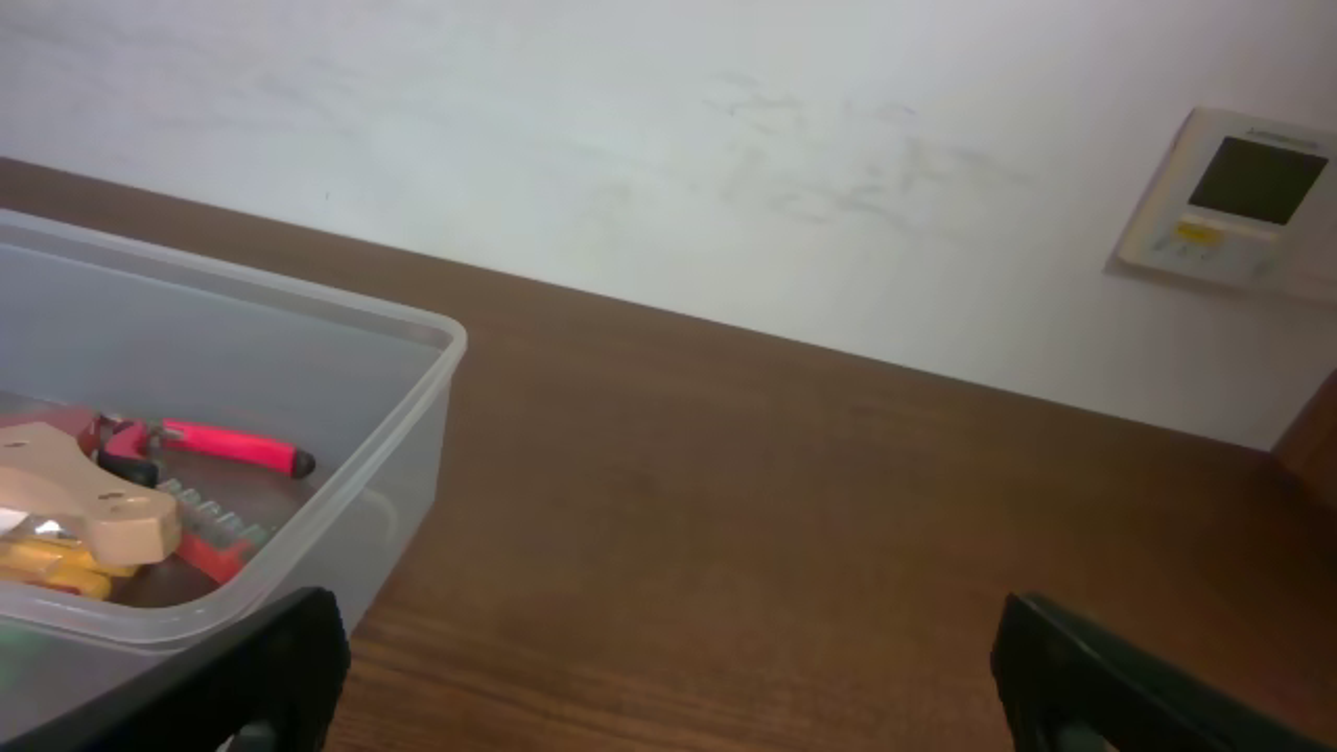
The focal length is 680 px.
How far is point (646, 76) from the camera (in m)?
0.545
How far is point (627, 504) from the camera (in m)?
0.386
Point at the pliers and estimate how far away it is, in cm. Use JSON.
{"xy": [220, 443], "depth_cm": 33.8}
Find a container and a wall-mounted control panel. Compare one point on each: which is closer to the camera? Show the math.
Container: at (387, 452), depth ≈ 23.4 cm
Wall-mounted control panel: at (1233, 199), depth ≈ 52.4 cm
Compare the depths: 23.4 < 52.4
Closer to the camera: container
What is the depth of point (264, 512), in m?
0.324
